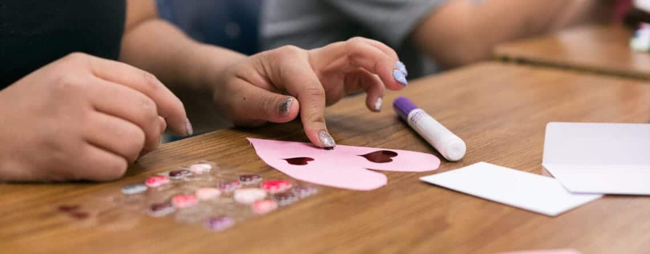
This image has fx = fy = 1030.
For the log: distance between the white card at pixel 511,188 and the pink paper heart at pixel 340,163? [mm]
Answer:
approximately 124 mm
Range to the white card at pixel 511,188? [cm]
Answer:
approximately 68.4 cm
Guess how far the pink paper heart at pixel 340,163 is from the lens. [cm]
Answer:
approximately 73.3 cm
